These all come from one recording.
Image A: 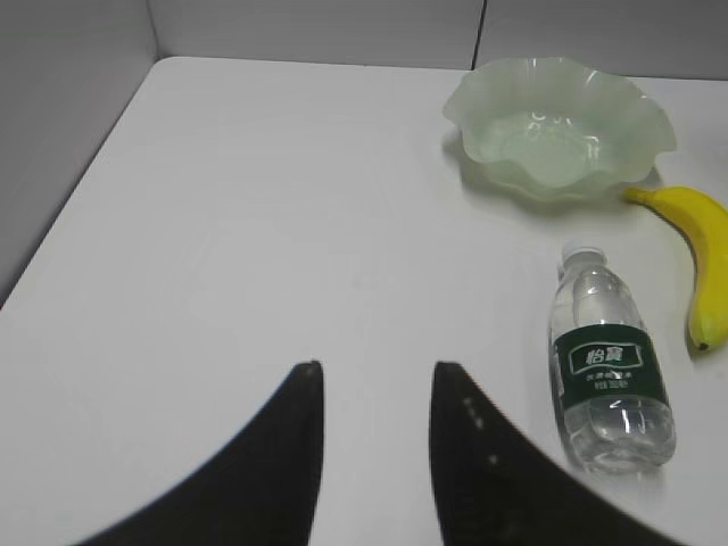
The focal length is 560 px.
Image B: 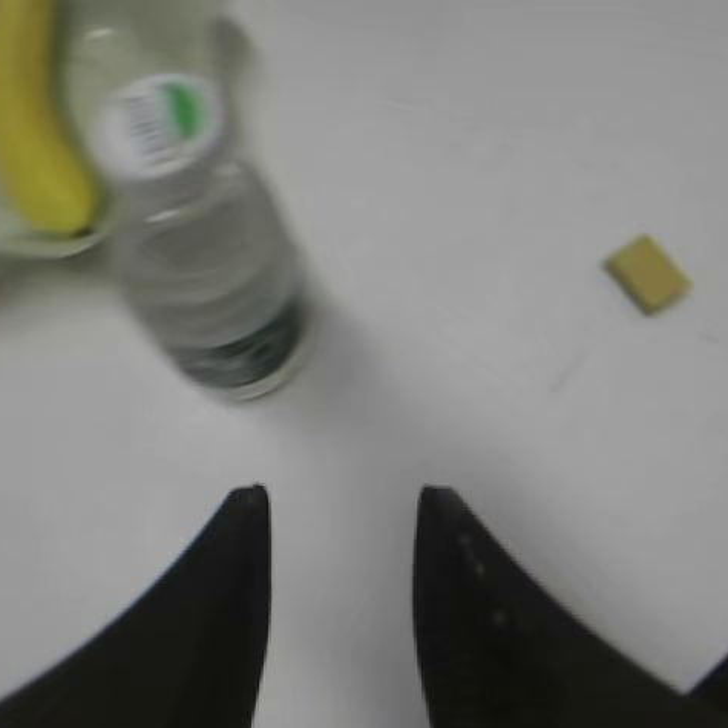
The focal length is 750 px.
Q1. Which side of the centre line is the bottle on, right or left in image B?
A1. left

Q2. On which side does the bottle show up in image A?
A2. right

